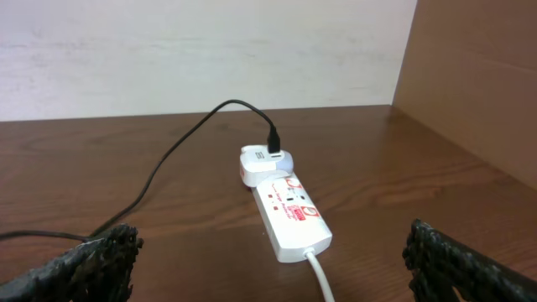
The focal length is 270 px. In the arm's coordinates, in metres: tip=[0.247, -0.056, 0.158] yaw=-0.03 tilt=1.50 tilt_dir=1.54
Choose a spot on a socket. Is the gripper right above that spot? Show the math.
Socket: pixel (289, 216)
Going straight down, the gripper lands: below the image
Error right in the image ~ 0.027 m
Error up in the image ~ 0.158 m
Image right, in the arm's axes = (cos(yaw), sin(yaw)) = (cos(-0.03), sin(-0.03)) = (1.000, -0.030)
Image up, in the arm's axes = (-sin(yaw), cos(yaw)) = (0.030, 1.000)
Move = error right * image right + error up * image up = 0.027 * (1.000, -0.030) + 0.158 * (0.030, 1.000) = (0.032, 0.157) m
Goal = tip + move = (0.247, -0.056) + (0.032, 0.157) = (0.279, 0.101) m
Distance to move = sqrt(0.032**2 + 0.157**2) = 0.160 m
Lined up (within 0.02 m)? 0.160 >= 0.02, so no
